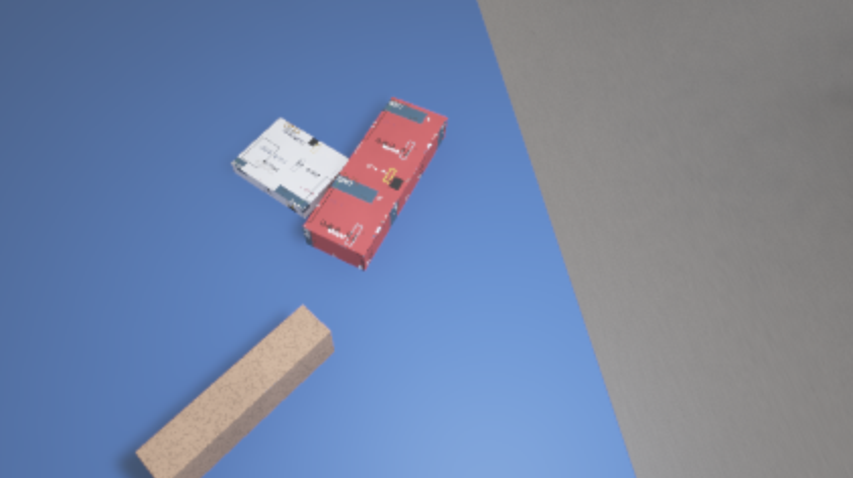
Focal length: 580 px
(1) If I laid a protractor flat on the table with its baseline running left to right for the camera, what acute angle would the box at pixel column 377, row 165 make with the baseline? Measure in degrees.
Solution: Approx. 65°.
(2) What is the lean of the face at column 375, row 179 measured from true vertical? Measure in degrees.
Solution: Approx. 90°.
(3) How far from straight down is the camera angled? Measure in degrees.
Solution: Approx. 30°.
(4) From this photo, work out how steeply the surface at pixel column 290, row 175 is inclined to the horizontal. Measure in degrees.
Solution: Approx. 0°.
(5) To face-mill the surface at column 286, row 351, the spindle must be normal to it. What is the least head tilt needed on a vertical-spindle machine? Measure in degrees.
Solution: Approx. 1°.
